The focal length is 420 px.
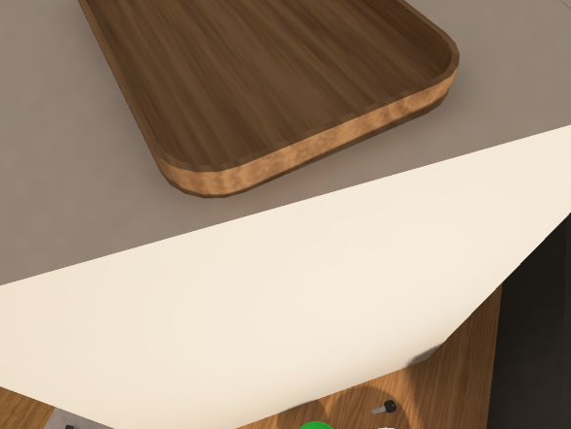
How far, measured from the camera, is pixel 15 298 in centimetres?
20.8

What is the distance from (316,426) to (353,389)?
0.310 feet

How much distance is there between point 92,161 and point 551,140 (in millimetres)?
269

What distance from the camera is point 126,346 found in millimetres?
299

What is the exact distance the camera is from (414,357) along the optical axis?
71.4cm

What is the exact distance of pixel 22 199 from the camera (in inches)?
8.81

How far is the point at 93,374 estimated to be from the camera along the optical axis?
320 millimetres

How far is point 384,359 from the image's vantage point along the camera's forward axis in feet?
2.109

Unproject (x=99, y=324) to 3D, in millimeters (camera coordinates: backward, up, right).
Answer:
(-259, -68, -115)

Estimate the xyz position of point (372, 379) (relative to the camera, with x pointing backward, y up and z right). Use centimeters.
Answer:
(-75.5, -29.4, 15.6)

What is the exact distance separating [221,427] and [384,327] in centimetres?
34.9

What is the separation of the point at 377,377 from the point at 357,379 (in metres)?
0.070

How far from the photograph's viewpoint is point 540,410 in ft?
1.824

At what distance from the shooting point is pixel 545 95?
26.1 cm

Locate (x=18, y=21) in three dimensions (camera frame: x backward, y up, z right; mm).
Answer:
(-316, 144, -200)

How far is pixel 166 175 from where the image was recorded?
0.724 ft
